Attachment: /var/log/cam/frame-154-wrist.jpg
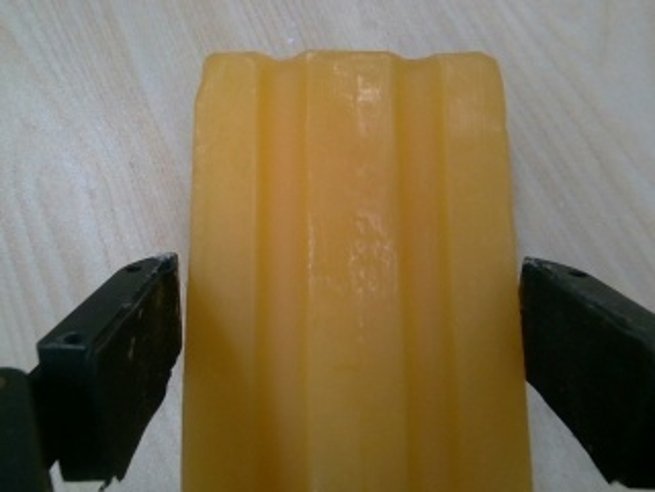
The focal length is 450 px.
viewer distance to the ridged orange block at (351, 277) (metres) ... 0.082
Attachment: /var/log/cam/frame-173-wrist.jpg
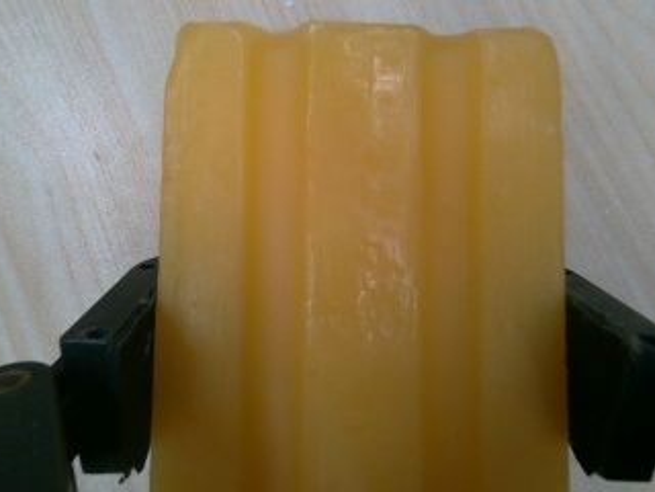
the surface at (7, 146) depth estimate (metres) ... 0.106
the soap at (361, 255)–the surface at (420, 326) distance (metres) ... 0.015
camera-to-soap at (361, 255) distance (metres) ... 0.069
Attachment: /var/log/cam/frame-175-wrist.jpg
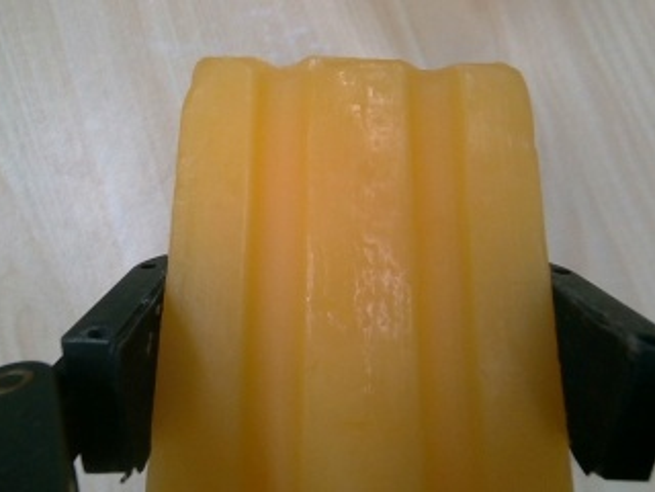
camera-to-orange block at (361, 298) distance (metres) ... 0.075
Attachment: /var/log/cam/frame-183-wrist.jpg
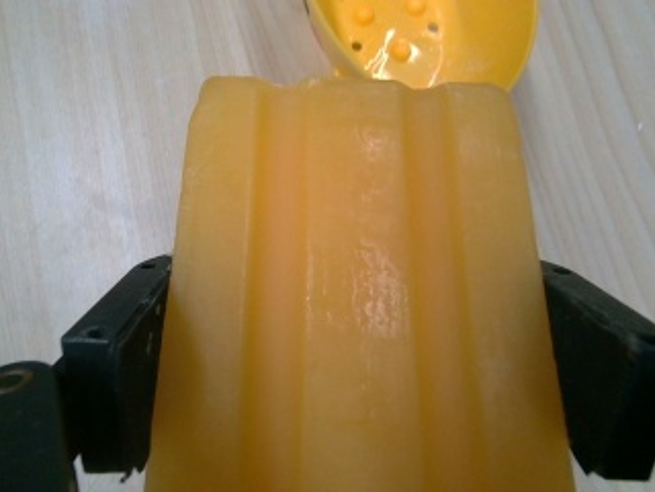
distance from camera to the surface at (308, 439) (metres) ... 0.070
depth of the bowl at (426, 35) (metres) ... 0.194
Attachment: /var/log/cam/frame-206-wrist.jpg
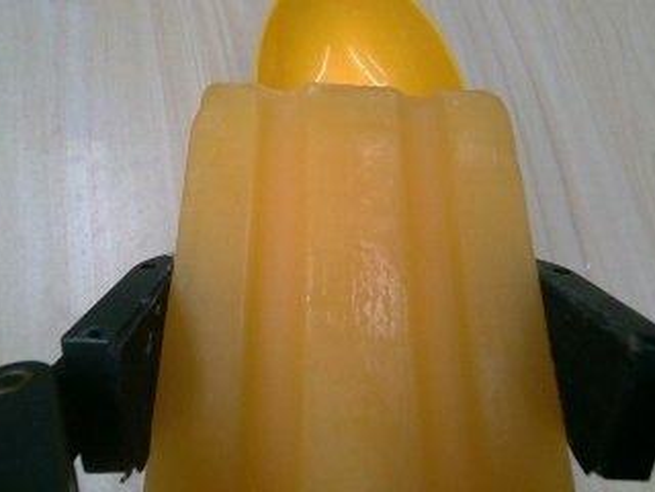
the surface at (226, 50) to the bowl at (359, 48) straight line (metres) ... 0.083
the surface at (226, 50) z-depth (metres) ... 0.224
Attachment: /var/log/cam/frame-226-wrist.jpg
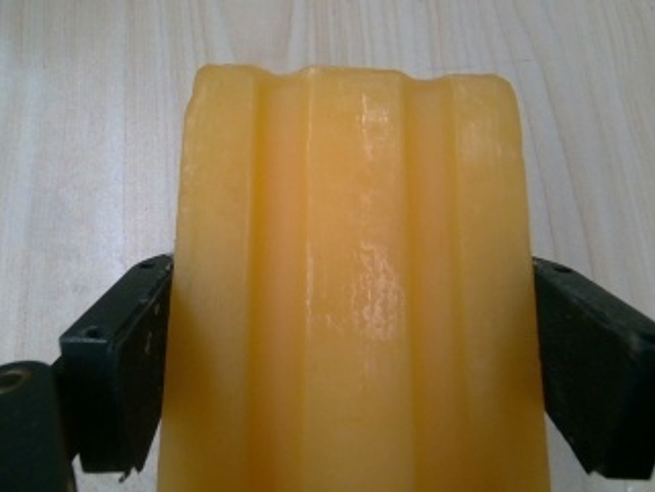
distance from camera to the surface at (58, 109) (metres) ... 0.183
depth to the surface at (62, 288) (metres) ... 0.168
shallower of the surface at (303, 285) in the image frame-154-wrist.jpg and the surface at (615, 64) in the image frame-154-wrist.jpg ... surface at (303, 285) in the image frame-154-wrist.jpg
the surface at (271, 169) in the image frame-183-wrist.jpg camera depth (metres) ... 0.083
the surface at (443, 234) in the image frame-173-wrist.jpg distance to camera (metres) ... 0.072
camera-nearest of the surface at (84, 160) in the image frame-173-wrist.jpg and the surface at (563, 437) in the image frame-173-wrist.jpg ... surface at (563, 437) in the image frame-173-wrist.jpg
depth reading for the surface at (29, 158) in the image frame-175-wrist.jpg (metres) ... 0.151
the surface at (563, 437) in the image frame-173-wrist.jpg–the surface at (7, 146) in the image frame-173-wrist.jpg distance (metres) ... 0.135
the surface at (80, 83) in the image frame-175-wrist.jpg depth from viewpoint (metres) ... 0.157
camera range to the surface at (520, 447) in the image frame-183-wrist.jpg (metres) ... 0.072
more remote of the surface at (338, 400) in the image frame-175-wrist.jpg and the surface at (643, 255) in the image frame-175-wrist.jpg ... surface at (643, 255) in the image frame-175-wrist.jpg
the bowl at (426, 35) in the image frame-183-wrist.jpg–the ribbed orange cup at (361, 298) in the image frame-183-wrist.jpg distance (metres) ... 0.158
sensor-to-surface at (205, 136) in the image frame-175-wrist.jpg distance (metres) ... 0.081
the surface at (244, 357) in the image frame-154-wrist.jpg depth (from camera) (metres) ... 0.080
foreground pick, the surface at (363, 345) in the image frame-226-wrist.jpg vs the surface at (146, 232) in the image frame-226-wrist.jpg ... surface at (363, 345) in the image frame-226-wrist.jpg
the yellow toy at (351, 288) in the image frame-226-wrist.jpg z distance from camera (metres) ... 0.080
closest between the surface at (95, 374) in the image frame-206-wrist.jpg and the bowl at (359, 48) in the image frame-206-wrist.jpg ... surface at (95, 374) in the image frame-206-wrist.jpg
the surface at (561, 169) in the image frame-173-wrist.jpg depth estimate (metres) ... 0.078
